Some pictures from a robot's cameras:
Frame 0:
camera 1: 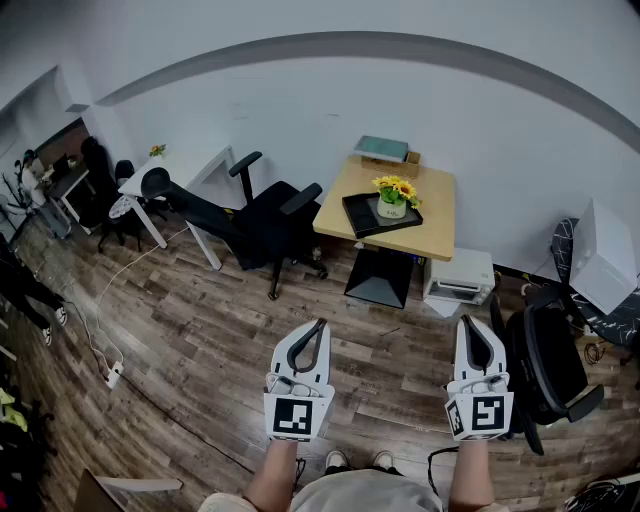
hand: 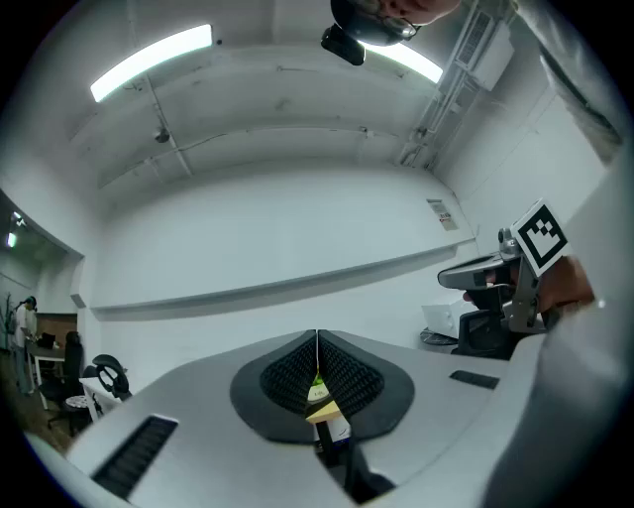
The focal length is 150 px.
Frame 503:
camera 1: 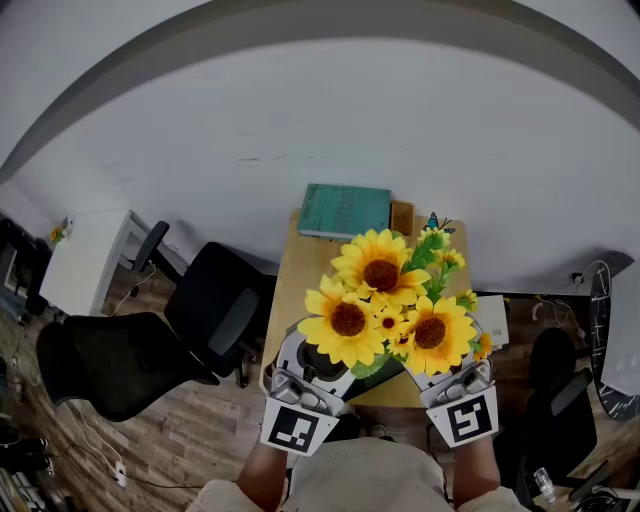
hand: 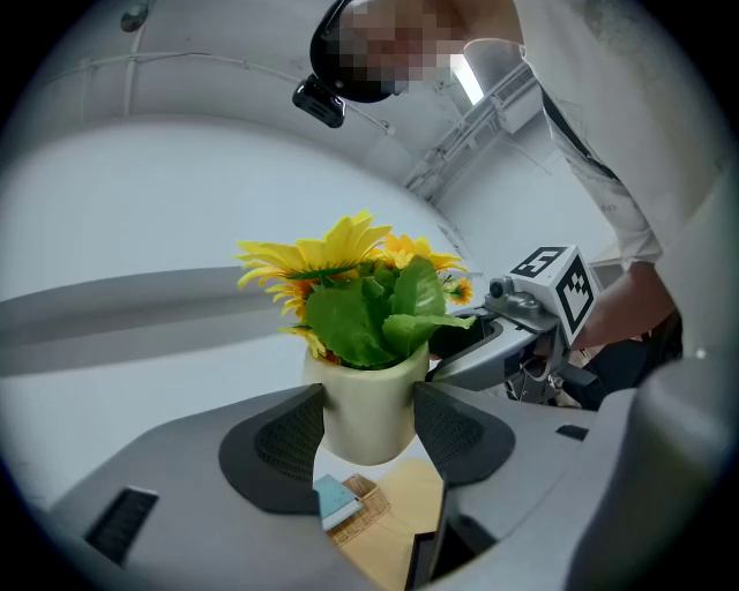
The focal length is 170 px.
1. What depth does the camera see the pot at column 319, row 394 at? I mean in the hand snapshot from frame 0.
0.588 metres
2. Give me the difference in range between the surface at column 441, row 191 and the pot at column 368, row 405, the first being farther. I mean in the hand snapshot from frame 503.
2.442 metres
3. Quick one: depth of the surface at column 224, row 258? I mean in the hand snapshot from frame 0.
1.145 metres
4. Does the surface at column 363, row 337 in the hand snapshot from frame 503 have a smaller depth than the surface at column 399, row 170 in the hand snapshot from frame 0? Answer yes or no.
Yes
